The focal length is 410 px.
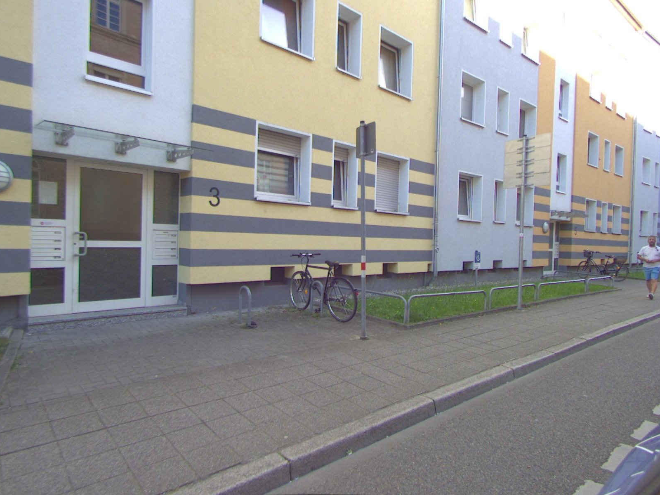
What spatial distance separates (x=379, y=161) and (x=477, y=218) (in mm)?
4050

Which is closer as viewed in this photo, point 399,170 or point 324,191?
point 324,191

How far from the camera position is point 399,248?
10.1 meters

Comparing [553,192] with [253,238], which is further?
[553,192]

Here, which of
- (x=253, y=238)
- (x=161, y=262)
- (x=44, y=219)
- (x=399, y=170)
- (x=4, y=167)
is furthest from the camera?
(x=399, y=170)

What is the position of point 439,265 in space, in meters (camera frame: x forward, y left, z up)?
(11.22, -2.96, -0.48)

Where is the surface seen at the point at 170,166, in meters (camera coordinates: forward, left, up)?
(6.28, 2.48, 1.21)

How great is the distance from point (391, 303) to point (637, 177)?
2046 centimetres

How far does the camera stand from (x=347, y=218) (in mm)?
8876

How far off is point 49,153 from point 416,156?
787cm

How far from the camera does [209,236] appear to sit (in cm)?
669

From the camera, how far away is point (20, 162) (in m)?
4.92

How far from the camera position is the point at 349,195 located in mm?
9180

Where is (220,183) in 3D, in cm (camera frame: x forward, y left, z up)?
(676, 182, 102)

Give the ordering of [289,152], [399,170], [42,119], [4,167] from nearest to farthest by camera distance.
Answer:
[4,167]
[42,119]
[289,152]
[399,170]

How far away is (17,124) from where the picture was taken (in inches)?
192

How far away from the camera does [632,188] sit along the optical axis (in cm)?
2115

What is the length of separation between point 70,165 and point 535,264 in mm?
14368

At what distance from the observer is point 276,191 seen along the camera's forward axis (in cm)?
804

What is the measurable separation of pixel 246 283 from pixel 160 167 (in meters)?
2.40

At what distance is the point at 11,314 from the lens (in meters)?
5.07

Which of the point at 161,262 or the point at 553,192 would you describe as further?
the point at 553,192

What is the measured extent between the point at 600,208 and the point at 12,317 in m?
21.0
